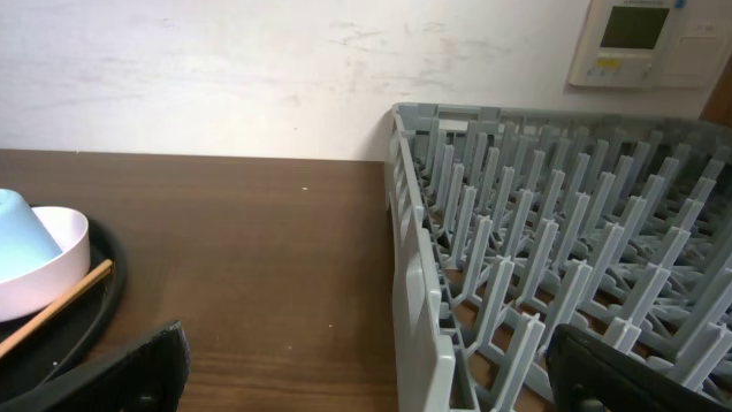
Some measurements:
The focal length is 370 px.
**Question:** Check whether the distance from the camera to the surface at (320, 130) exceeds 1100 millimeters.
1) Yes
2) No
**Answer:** 2

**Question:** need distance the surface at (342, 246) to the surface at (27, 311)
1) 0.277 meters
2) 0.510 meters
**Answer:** 1

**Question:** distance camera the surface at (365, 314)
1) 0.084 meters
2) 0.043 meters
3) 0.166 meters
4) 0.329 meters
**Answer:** 4

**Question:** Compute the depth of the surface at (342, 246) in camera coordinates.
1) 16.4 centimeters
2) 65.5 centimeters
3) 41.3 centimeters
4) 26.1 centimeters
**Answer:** 3

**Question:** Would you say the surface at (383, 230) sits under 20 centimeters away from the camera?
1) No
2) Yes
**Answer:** 1

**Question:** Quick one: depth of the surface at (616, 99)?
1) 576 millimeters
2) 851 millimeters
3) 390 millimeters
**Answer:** 1

